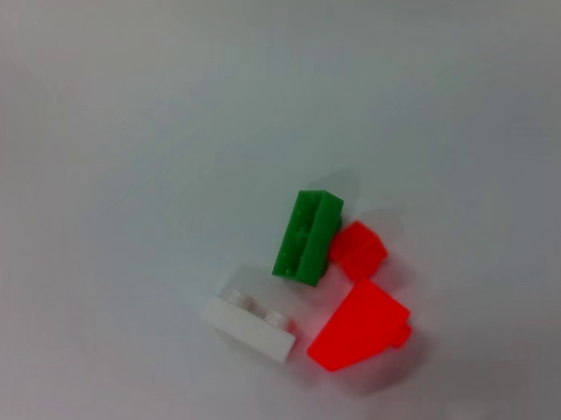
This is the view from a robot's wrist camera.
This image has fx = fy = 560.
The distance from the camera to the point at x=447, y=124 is 21 cm.
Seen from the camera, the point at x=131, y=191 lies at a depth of 21 cm.
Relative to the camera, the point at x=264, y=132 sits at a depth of 21 cm.
